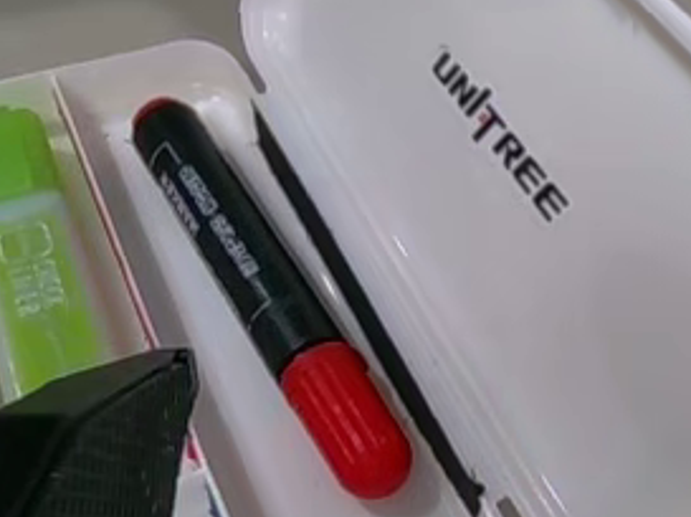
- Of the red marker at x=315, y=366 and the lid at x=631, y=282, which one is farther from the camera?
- The red marker
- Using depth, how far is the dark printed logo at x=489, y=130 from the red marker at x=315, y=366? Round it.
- 6 cm
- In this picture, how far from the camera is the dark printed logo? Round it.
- 21 cm
